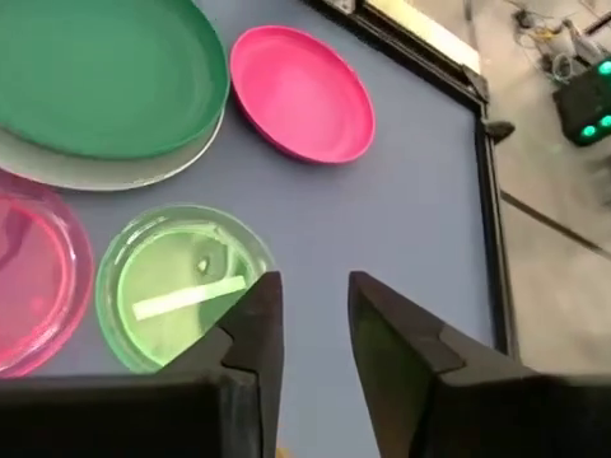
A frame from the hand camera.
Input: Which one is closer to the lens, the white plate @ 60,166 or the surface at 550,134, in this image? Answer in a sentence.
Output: The white plate @ 60,166 is closer.
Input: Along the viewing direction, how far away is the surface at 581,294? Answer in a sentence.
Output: It's 243.5cm away.
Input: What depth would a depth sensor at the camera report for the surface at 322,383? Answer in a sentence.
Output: The depth is 37.2cm.
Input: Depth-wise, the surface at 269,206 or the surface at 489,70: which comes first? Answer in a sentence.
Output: The surface at 269,206 is closest.
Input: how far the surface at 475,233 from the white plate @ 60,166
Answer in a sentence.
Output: It comes to 51.4cm.
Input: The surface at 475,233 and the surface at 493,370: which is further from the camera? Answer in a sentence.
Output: It would be the surface at 475,233.
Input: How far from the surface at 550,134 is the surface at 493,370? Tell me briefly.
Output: About 367.7cm, straight-line.
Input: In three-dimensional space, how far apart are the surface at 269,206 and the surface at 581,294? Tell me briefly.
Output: Roughly 258.2cm in a straight line.
